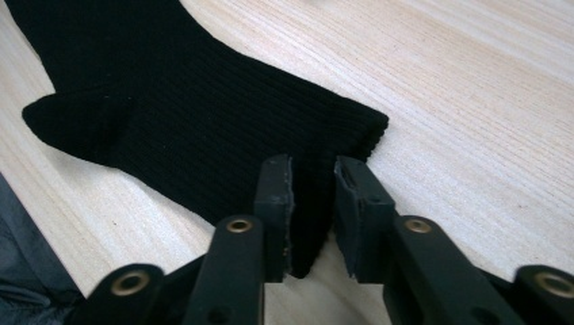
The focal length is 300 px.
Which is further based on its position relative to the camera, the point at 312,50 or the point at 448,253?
the point at 312,50

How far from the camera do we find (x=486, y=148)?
0.375ft

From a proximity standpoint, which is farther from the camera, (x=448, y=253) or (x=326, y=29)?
(x=326, y=29)

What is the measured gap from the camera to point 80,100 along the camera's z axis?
0.12m

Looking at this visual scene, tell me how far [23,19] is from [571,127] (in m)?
0.28

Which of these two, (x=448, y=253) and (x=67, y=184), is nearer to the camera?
(x=448, y=253)

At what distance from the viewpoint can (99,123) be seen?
4.71 inches

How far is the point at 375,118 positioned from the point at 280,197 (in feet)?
0.18

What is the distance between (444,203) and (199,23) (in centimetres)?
14.5

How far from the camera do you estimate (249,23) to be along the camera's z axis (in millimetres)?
152

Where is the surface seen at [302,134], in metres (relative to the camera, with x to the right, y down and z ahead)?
(0.006, -0.010, 0.104)

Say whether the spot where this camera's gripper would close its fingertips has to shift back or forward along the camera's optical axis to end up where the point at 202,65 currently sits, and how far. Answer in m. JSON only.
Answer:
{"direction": "forward", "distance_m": 0.021}

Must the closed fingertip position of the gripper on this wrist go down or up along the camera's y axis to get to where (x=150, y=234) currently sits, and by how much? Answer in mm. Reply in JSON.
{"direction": "down", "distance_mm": 23}

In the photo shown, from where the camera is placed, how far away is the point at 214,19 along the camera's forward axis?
15.6cm

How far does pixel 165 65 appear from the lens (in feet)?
0.45

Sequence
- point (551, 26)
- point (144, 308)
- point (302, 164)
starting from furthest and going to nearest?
1. point (551, 26)
2. point (302, 164)
3. point (144, 308)

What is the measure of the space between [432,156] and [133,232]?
0.12 m

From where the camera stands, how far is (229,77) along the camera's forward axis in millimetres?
126

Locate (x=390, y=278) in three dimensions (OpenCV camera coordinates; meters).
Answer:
(0.024, 0.027, 0.069)

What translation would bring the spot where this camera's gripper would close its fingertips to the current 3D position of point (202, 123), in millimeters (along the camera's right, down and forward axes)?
(-42, -22, 3)

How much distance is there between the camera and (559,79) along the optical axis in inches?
4.76

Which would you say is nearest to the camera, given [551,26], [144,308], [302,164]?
[144,308]

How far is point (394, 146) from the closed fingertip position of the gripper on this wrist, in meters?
0.04

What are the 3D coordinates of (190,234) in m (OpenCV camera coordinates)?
(-0.037, 0.028, 0.114)

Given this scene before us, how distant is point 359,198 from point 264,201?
0.075 ft

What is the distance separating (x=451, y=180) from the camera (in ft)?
0.37

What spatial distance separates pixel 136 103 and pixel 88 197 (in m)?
0.05
